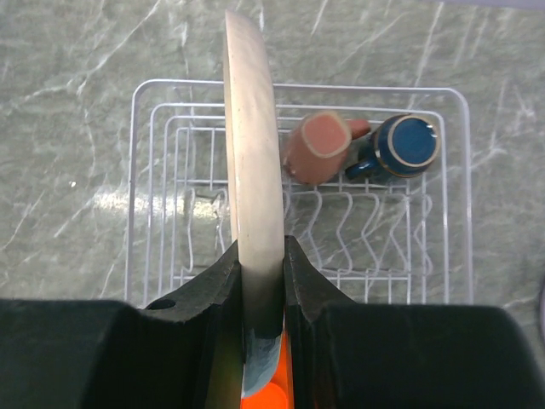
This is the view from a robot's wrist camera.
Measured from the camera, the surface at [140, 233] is 40.2 centimeters away.
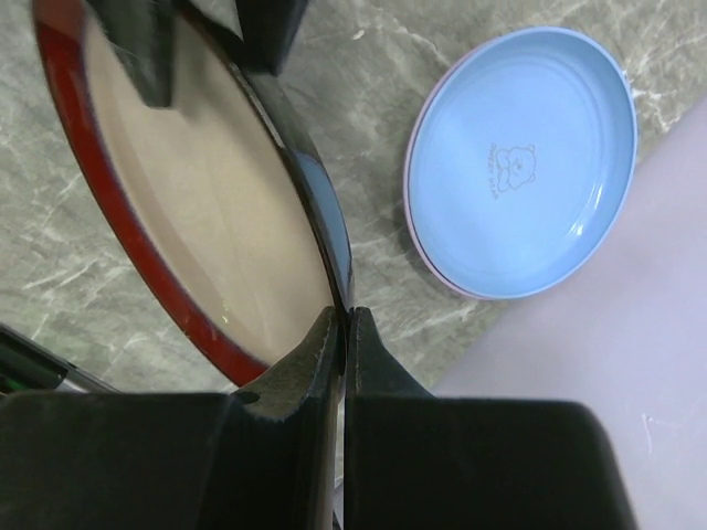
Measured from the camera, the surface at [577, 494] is 2.9 centimeters away.
